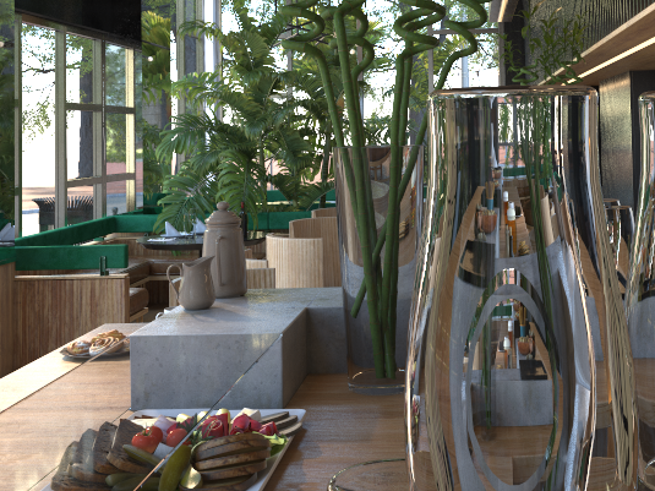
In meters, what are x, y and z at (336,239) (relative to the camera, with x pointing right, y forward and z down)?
(0.05, 6.32, -0.04)

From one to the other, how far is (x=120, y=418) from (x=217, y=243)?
3.52 feet

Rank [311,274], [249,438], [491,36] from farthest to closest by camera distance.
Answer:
[491,36]
[311,274]
[249,438]

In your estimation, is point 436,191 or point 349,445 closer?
point 436,191

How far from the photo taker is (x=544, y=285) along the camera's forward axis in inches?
17.8

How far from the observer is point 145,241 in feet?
29.9

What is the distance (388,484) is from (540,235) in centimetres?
22

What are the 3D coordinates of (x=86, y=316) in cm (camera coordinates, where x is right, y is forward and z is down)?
(-166, 799, 47)

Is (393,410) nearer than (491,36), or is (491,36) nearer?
(393,410)

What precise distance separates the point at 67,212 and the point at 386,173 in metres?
8.32

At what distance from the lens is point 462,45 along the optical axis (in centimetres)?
1453

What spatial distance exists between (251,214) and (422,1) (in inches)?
330

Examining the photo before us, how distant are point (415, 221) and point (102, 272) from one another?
5.94m

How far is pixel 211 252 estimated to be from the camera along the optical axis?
2759 millimetres

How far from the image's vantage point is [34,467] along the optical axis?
1.44 m

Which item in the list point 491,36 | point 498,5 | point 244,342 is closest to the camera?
point 244,342

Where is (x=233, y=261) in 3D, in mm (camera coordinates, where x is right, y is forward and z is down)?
(-229, 2760, 35)

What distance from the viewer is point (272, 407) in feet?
7.49

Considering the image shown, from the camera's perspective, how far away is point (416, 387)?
1.58ft

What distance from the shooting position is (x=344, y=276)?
92.5 inches

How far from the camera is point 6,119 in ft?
25.6

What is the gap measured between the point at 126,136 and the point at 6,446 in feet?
31.4
